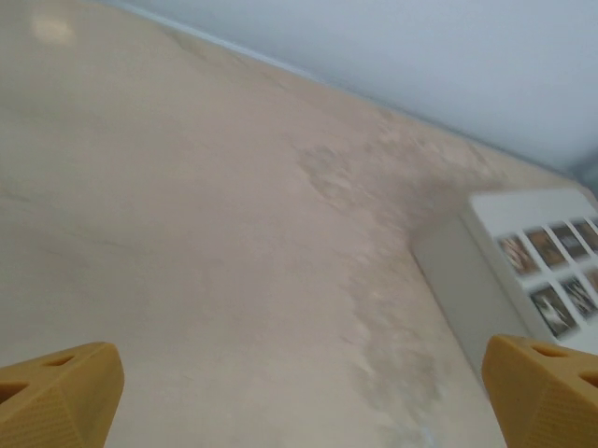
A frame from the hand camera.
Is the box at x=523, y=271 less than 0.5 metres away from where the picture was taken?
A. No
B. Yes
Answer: B
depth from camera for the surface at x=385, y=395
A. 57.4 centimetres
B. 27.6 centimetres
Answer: B
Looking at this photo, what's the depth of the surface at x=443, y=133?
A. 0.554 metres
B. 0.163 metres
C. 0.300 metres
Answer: A
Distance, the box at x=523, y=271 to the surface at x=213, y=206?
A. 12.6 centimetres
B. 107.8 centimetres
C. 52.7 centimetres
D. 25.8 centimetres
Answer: D
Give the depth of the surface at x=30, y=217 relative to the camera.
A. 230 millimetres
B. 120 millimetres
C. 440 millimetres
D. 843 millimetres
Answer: A
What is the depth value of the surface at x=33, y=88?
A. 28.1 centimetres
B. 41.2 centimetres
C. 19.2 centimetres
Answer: A
